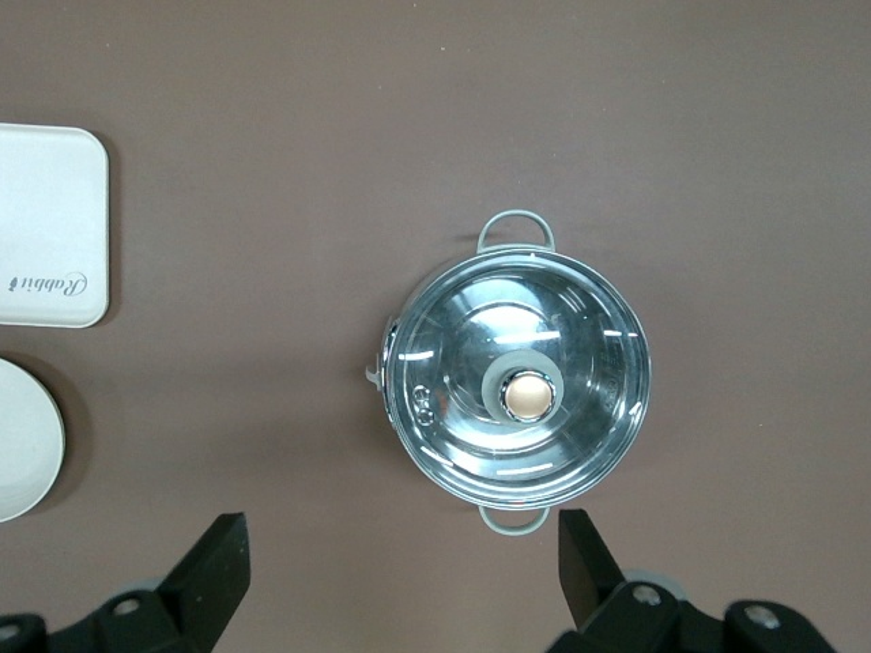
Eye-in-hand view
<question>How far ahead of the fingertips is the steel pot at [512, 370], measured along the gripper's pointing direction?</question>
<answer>Around 0.274 m forward.</answer>
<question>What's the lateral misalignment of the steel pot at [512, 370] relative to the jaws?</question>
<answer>Close to 0.074 m right.</answer>
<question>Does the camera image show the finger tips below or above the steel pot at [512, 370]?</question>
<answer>The finger tips appear below the steel pot at [512, 370] in the camera image.</answer>
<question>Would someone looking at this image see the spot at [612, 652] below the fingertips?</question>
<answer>Yes.</answer>
